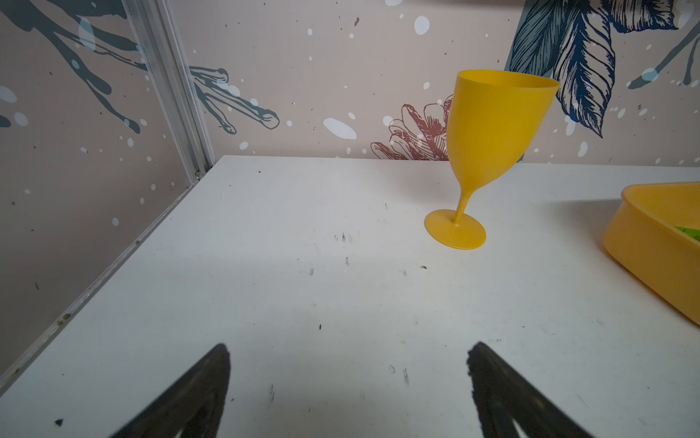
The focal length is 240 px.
What's the camera's distance to the spot at column 545, row 401?
A: 3.1 cm
B: 14.0 cm
C: 6.6 cm
D: 1.5 cm
C
What's the camera's distance to the spot at column 201, row 406?
A: 1.2 cm
B: 2.3 cm
C: 4.2 cm
D: 7.8 cm
D
What's the camera's distance to the spot at column 311, row 40?
A: 79.1 cm
B: 39.4 cm
B
What's the camera's distance to the spot at column 475, row 234?
A: 67.4 cm
B: 30.8 cm
C: 14.1 cm
B
